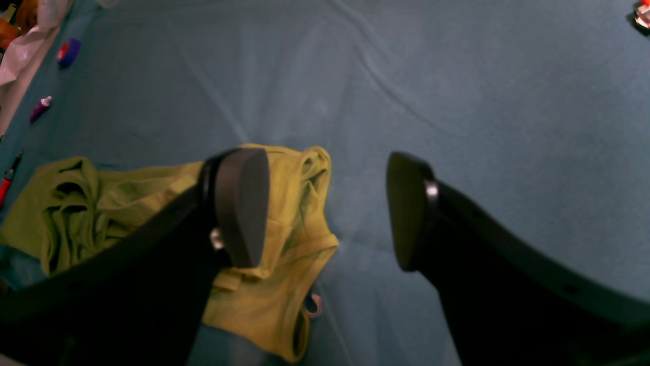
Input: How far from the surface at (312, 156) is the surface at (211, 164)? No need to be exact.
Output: Approximately 12 cm.
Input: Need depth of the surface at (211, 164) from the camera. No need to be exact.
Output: Estimated at 8 cm.
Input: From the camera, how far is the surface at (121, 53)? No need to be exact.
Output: Roughly 41 cm from the viewpoint.
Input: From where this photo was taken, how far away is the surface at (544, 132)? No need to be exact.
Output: Somewhere near 17 cm.
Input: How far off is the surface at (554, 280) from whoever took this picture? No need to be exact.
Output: Around 5 cm.
